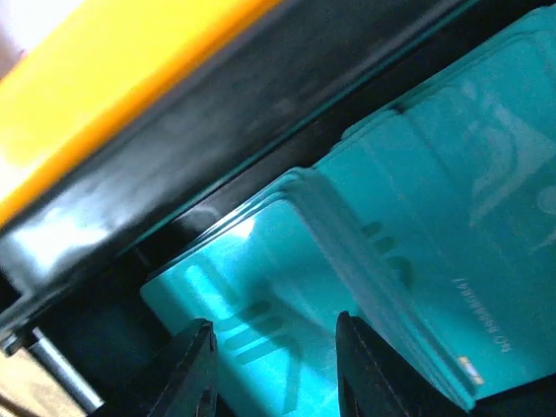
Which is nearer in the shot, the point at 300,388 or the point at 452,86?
the point at 452,86

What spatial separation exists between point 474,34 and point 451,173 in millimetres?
37

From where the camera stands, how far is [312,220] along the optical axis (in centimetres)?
9.7

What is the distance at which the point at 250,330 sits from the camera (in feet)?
0.352

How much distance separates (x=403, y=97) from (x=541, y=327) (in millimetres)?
71

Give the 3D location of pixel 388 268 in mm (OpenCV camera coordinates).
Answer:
(29, 16, 100)

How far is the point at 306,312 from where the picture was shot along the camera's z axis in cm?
10.4

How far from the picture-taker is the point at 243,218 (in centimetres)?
9.9

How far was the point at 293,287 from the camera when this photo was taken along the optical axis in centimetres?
10.3

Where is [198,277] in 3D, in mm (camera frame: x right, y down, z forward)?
(-22, 19, 105)

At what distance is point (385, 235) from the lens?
9.9 cm

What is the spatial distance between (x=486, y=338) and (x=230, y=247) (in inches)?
2.85

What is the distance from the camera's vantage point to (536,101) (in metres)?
0.088

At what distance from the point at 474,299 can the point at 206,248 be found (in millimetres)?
72

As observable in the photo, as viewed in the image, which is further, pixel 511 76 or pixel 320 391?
pixel 320 391

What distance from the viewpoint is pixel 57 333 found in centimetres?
9.0

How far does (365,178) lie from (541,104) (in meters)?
0.043

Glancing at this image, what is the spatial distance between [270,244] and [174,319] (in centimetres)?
3.6

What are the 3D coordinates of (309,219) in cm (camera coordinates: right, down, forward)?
(0.8, 0.3, 9.7)

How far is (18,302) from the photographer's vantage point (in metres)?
0.080
